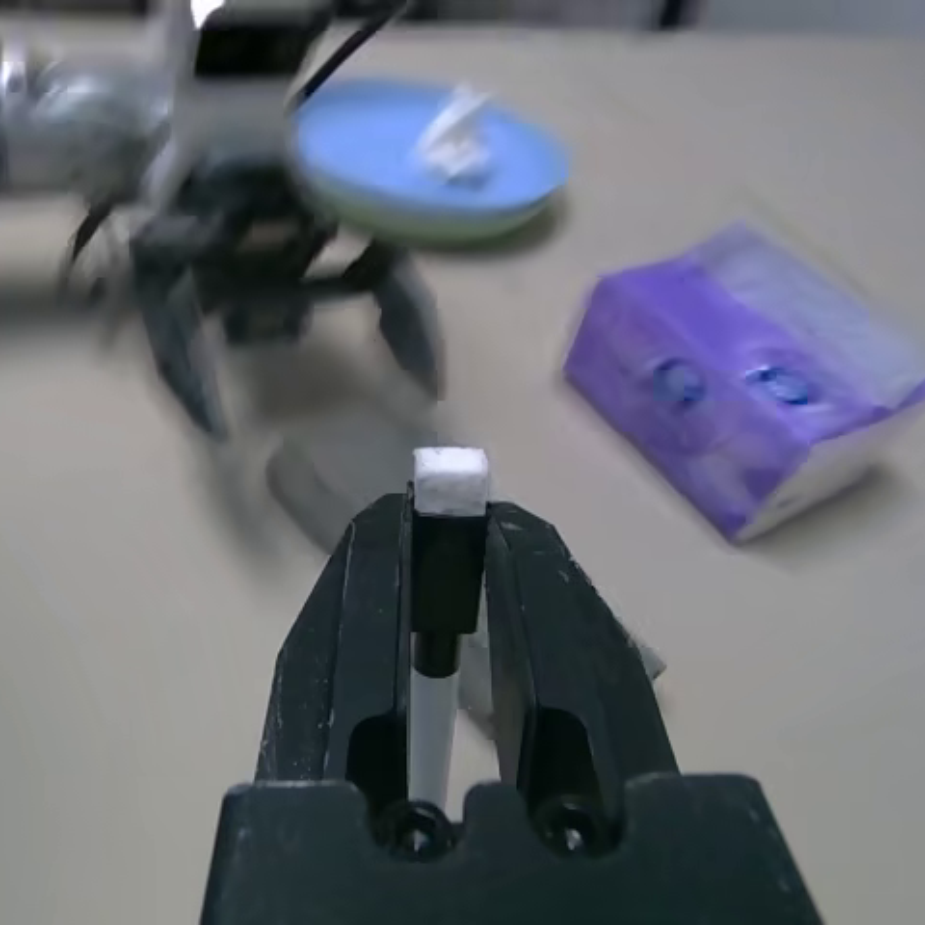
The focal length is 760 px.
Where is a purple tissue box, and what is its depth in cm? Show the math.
Location: (742, 370)
Edges: (651, 461), (825, 280)
Span in the image = sqrt((825 - 651)**2 + (461 - 280)**2) = 251 px
Real span ~ 10.1 cm
Depth = focal length * real span / span in the image = 760 * 10.1 / 251 = 30.6 cm
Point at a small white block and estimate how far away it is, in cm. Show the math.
Location: (449, 473)
Edges: (415, 481), (488, 481)
Span in the image = 488 - 415 = 73 px
Real span ~ 1.1 cm
Depth = focal length * real span / span in the image = 760 * 1.1 / 73 = 11.5 cm
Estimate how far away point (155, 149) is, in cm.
31.2
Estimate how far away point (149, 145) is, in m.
0.316
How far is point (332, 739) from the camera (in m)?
0.074
